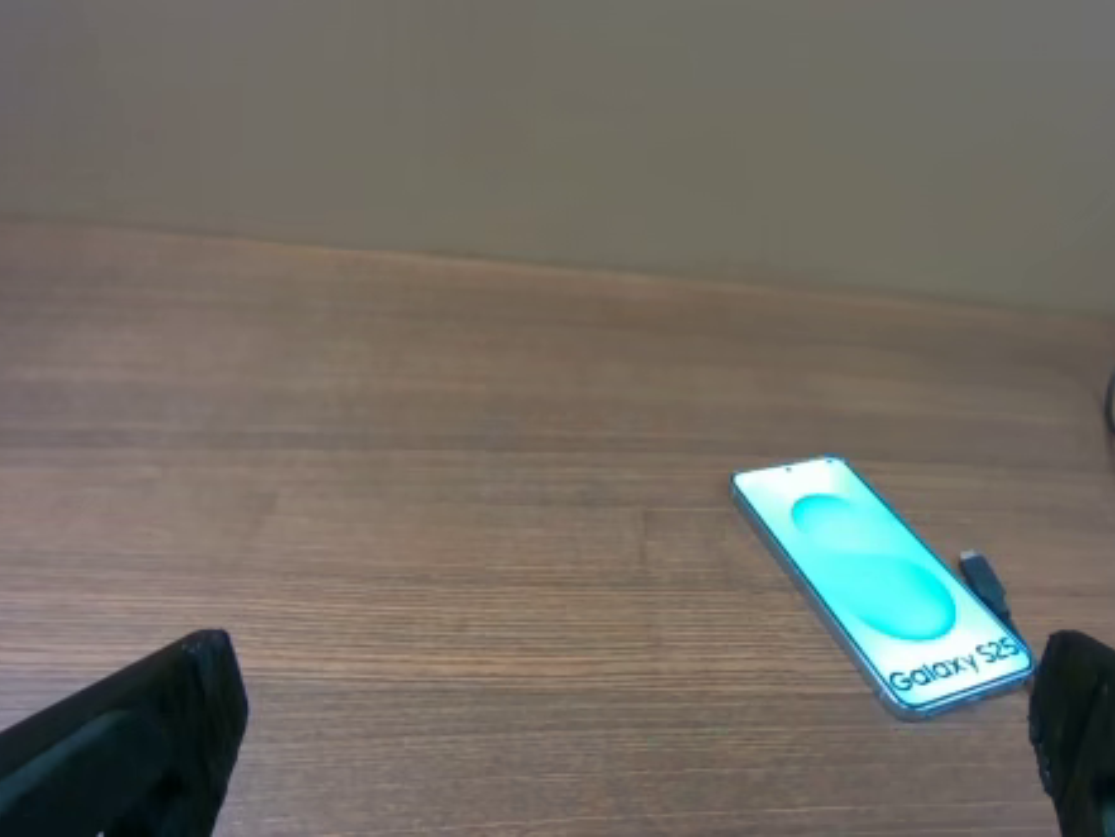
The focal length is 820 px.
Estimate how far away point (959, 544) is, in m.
0.40
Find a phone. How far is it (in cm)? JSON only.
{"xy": [936, 651], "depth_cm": 32.5}
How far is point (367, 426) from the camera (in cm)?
41.1
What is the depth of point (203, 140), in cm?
54.2
